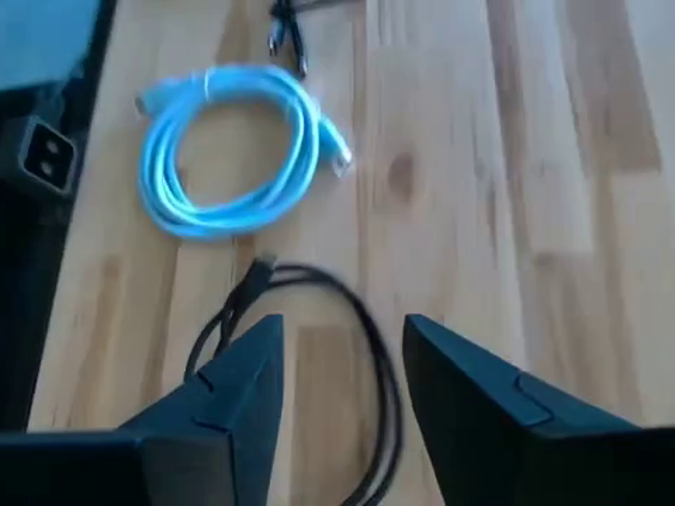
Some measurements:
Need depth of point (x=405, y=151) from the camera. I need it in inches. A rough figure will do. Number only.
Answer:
12
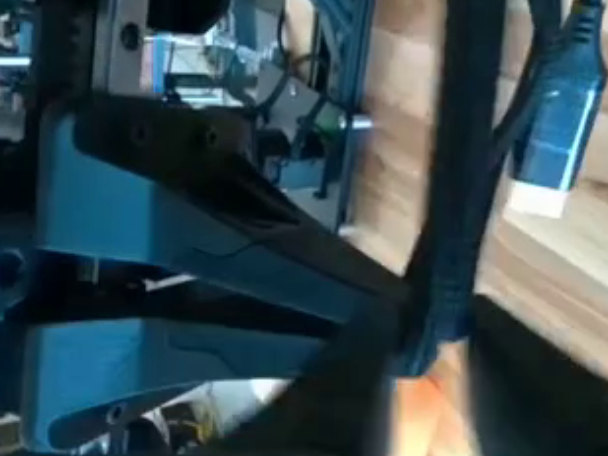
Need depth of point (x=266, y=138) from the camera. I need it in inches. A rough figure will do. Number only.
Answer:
23
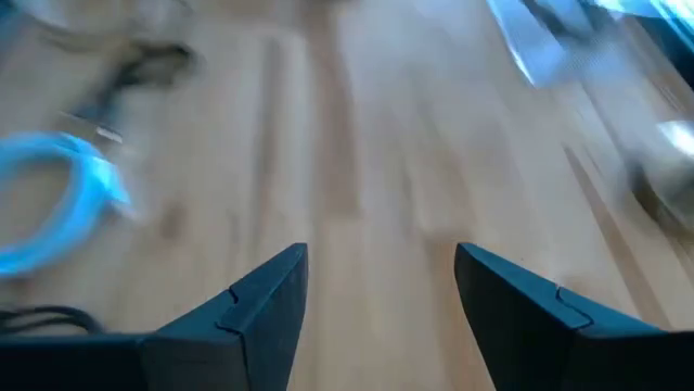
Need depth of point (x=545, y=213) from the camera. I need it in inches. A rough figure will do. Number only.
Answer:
11
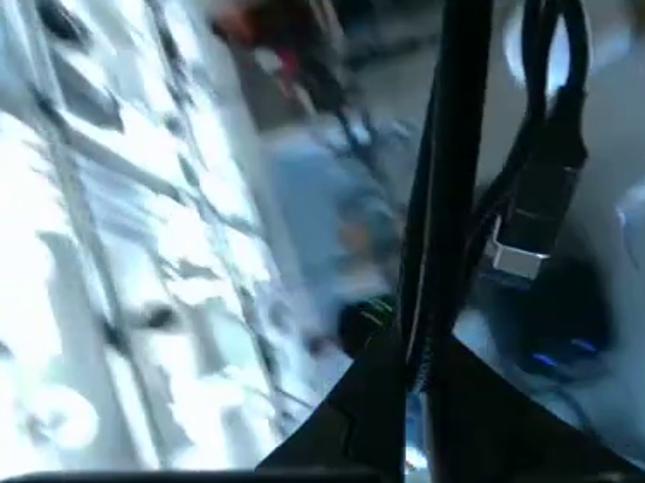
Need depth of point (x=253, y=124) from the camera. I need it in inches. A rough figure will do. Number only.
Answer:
160
